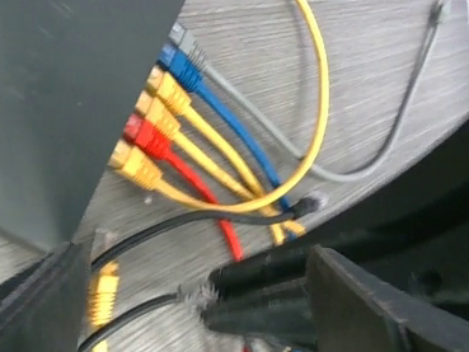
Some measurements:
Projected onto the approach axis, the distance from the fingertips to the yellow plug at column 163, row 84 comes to 12.1 centimetres.
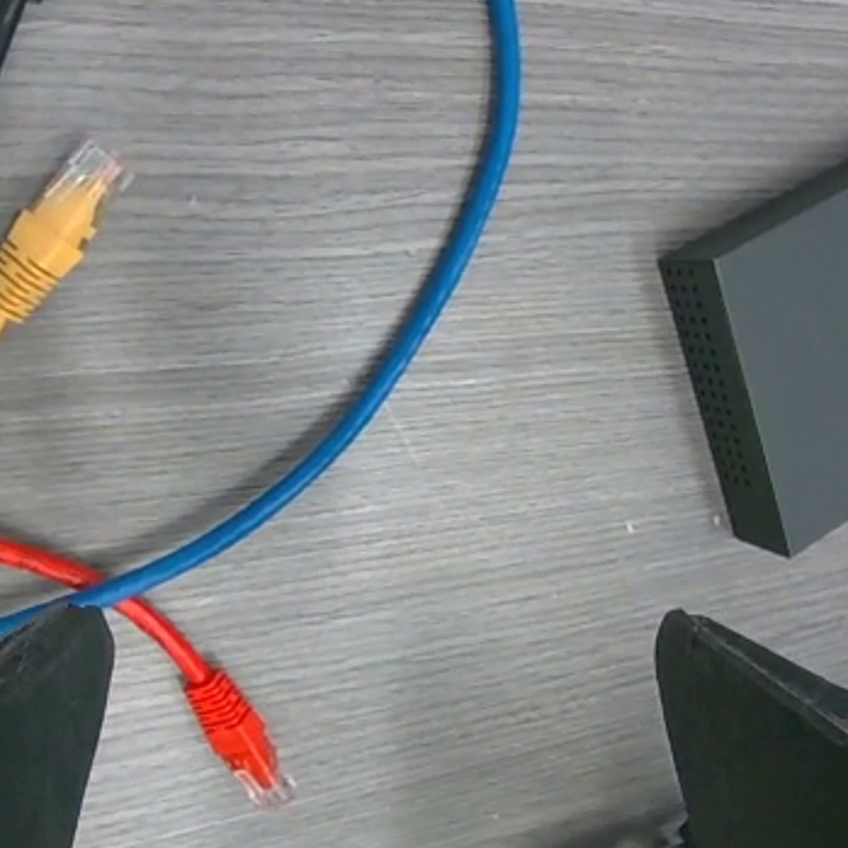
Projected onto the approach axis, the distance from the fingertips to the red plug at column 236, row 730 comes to 3.5 centimetres.
